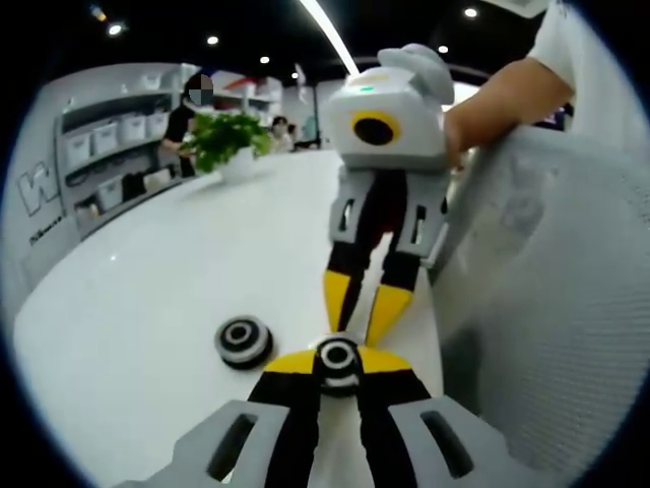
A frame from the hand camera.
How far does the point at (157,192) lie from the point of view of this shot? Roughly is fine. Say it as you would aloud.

One thousand eight hundred four millimetres

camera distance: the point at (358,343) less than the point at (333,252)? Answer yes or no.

Yes

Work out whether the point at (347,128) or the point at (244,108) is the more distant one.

The point at (244,108)

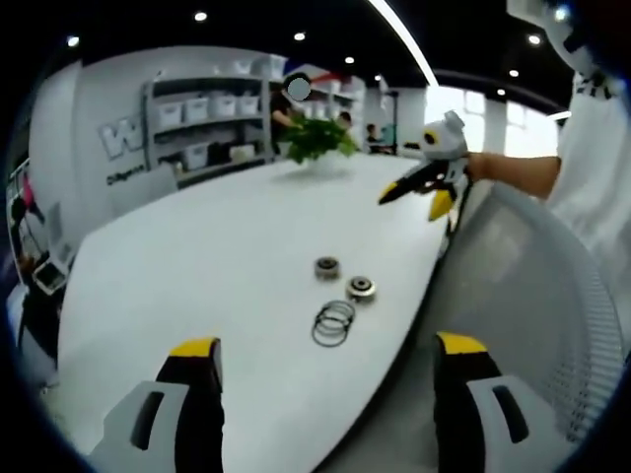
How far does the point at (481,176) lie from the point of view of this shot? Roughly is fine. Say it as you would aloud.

Two hundred seventy-one millimetres

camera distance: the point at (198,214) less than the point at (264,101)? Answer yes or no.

Yes

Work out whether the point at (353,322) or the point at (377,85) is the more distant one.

The point at (377,85)

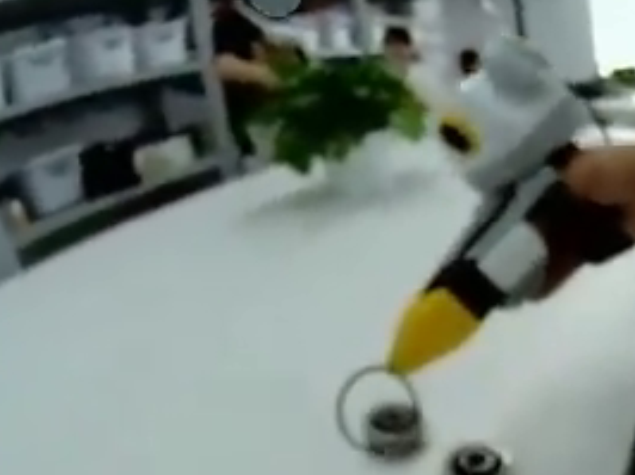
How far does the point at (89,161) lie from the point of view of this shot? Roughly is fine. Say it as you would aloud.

Two thousand three hundred thirty-seven millimetres

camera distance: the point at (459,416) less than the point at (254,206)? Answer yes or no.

Yes

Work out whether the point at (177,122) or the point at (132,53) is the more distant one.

The point at (177,122)

